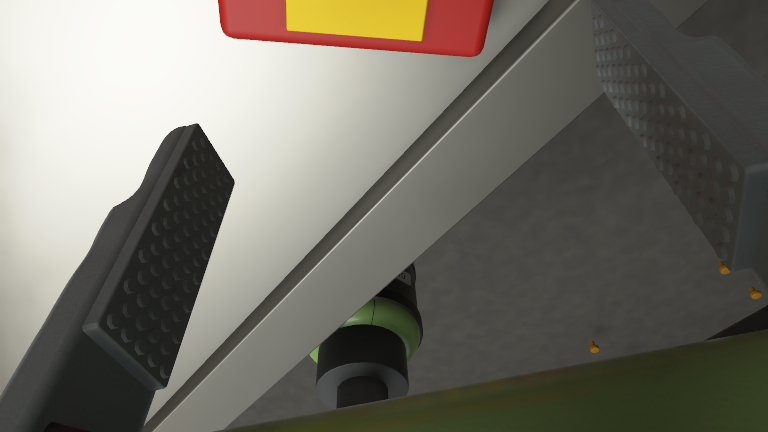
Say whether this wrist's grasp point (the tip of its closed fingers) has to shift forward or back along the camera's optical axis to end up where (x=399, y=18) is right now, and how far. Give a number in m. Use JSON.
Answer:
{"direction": "forward", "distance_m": 0.087}

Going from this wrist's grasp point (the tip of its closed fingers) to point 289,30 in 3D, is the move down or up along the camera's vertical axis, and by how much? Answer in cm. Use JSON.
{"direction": "up", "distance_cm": 5.0}

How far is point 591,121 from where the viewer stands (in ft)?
3.818

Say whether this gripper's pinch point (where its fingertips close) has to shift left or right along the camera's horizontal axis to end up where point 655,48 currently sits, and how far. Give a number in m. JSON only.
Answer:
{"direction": "right", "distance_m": 0.050}

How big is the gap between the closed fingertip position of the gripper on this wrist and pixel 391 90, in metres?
0.148

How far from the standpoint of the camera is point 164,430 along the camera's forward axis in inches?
18.18

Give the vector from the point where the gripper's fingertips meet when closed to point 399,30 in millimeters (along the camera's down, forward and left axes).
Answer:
(-51, 90, -5)

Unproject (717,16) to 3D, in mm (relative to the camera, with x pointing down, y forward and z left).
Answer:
(-385, 1025, -643)

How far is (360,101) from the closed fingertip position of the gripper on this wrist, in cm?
15.1

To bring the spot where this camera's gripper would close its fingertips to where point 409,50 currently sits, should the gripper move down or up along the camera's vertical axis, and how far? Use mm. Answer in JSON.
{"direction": "up", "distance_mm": 45}

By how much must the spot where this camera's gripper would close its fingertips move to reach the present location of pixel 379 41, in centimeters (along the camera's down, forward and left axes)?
(-4.7, 9.5, 0.4)

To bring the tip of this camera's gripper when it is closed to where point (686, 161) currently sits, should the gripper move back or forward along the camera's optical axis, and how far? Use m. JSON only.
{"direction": "back", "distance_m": 0.052}

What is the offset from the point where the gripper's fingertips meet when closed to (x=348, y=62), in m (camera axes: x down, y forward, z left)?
(-0.049, 0.132, 0.021)

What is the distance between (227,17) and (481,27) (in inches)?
4.37

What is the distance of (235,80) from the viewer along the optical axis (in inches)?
11.00

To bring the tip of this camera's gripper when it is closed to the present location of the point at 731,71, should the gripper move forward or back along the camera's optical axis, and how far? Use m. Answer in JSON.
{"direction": "back", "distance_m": 0.054}

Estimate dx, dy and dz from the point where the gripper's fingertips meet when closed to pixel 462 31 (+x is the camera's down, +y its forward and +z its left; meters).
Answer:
(-0.051, 0.093, -0.033)

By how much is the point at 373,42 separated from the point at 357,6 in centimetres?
1.8

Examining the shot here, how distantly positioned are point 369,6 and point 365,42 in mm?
17

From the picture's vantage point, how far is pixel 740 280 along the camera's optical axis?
4.957 ft
